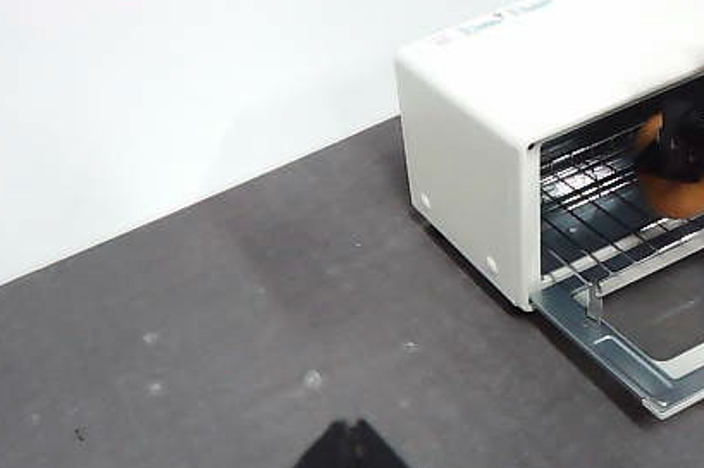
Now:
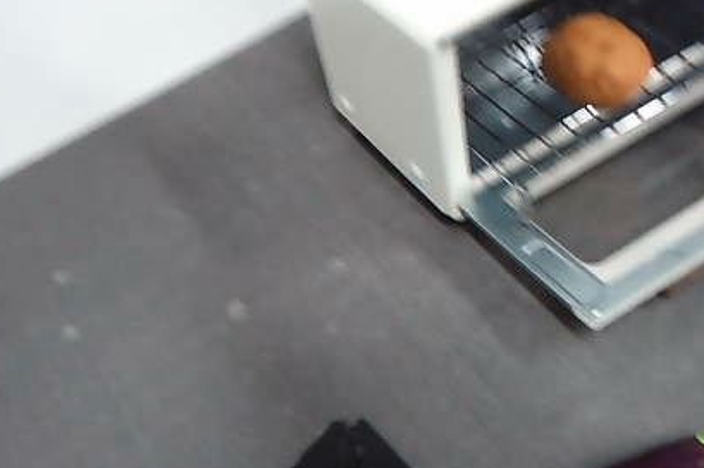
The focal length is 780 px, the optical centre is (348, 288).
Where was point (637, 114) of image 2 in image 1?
[703, 229]
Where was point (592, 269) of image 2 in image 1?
[660, 364]
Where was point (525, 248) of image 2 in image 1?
[594, 341]
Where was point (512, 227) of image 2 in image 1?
[581, 322]
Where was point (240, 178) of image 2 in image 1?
[321, 261]
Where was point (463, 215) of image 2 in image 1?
[534, 308]
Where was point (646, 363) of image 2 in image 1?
out of view
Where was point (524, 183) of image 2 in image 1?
[595, 280]
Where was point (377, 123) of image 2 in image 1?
[458, 219]
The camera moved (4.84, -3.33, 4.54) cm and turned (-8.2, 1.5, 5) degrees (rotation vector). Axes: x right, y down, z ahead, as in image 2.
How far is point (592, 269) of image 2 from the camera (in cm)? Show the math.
Match in image 1: (660, 364)
Lens distortion: small
With the camera's turn undone = (660, 364) rotated by (8.2, -1.5, -5) degrees = (637, 226)
Parallax in x = 637 - 592 = 45 px
Pixels from centre = 637 - 348 = 289 px
Depth = (focal length · move right - pixels from centre · move ahead) / parallax = (780 · 4.84 - 289 · 4.54) / 45 = (3775.2 - 1312.06) / 45 = 2463.14 / 45 = 54.7 cm
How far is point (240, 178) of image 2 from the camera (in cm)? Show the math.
Match in image 1: (321, 261)
Lens distortion: small
With the camera's turn undone = (321, 261) rotated by (8.2, -1.5, -5) degrees = (293, 151)
Parallax in x = 293 - 240 = 53 px
Pixels from centre = 293 - 348 = -55 px
Depth = (focal length · move right - pixels from centre · move ahead) / parallax = (780 · 4.84 - (-55) · 4.54) / 53 = (3775.2 - (-249.7)) / 53 = 4024.9 / 53 = 75.9 cm
